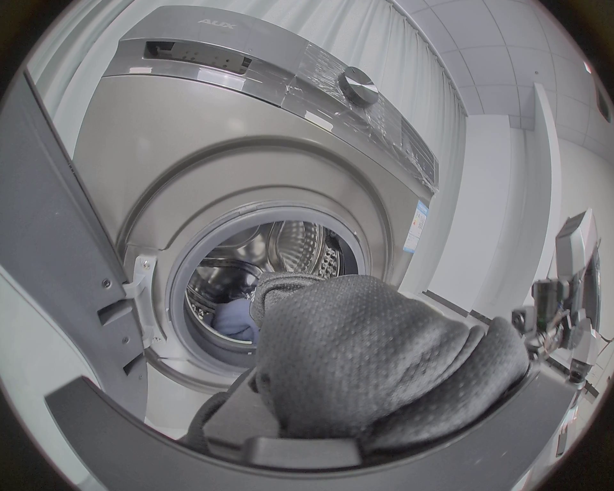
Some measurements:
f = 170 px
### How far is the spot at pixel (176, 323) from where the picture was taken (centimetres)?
16.3

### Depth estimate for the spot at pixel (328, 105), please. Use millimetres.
155

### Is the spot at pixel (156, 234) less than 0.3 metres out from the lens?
Yes

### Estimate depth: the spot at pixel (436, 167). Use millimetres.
299

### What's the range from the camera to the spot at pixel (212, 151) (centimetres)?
13.4

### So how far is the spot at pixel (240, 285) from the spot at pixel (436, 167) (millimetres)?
670

